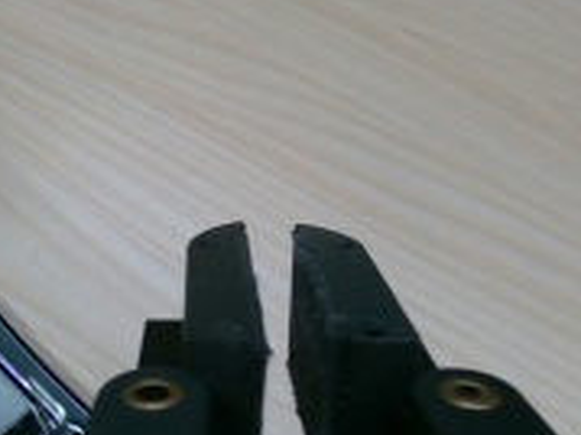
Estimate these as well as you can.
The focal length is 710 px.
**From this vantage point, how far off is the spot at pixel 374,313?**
It's about 8.3cm away.

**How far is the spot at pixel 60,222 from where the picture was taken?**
Looks like 23.7cm.

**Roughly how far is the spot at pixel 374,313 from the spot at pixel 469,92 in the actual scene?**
Straight line: 24.0cm.

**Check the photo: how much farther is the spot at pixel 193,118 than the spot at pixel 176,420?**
20.7cm farther.

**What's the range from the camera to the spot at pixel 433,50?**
About 31.8cm from the camera.

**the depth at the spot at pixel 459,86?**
Somewhere near 30.8cm.

